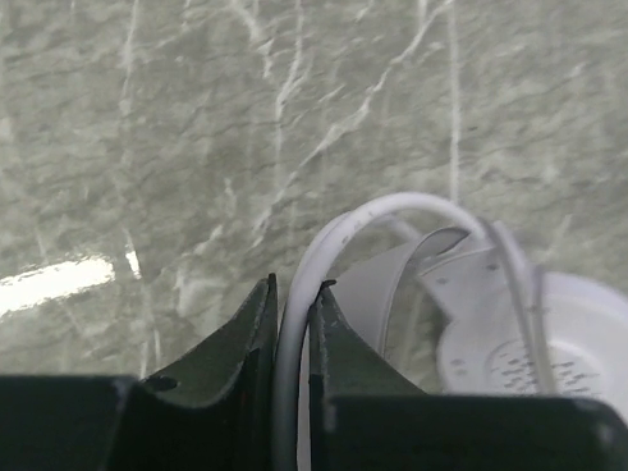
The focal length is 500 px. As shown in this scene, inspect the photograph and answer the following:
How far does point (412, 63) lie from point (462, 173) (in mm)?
71

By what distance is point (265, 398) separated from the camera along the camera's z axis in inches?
3.78

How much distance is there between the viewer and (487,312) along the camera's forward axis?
9.31 inches

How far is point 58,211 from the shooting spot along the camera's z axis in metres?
0.229

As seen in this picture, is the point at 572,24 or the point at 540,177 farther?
the point at 572,24

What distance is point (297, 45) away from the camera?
0.274m

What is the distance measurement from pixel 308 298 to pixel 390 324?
152mm

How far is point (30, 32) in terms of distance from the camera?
23.5cm

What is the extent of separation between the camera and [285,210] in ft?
0.854

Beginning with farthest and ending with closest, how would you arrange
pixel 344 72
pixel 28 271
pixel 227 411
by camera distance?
pixel 344 72 > pixel 28 271 > pixel 227 411

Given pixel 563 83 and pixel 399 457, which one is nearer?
pixel 399 457

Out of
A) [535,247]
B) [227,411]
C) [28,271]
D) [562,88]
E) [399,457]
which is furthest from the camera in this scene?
[562,88]

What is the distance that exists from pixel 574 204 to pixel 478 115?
8.5cm

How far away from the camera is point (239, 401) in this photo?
69mm

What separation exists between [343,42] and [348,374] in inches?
9.42

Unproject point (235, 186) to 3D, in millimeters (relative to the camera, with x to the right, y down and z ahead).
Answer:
(-39, -25, 254)

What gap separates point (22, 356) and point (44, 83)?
125 mm

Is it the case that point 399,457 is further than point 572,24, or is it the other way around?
point 572,24

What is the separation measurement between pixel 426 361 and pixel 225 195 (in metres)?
0.139

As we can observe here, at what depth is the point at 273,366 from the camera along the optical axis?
0.352 ft

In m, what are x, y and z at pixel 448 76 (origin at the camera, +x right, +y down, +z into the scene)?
(0.081, -0.096, 0.301)

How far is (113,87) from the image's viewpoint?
0.243m

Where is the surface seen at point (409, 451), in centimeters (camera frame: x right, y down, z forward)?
(0.6, 1.4, 3.2)
